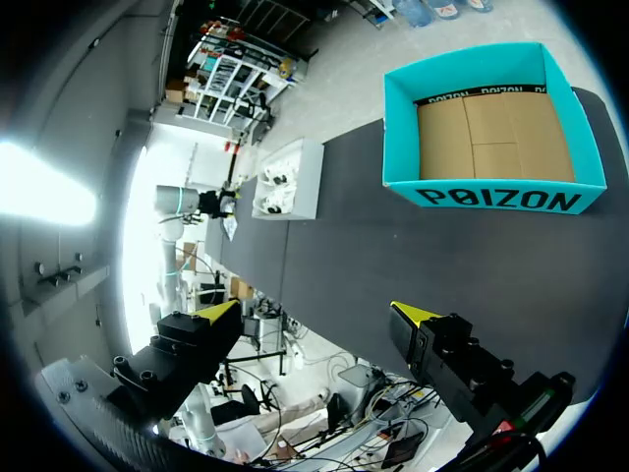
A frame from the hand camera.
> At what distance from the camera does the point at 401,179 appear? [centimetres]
approx. 38.0 centimetres
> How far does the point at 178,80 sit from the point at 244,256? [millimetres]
approx. 4709 millimetres
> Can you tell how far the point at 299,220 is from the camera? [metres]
approx. 0.825 metres
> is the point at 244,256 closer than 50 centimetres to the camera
no
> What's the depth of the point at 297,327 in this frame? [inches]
approx. 80.0 inches
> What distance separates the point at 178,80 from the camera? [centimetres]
approx. 293.0 centimetres
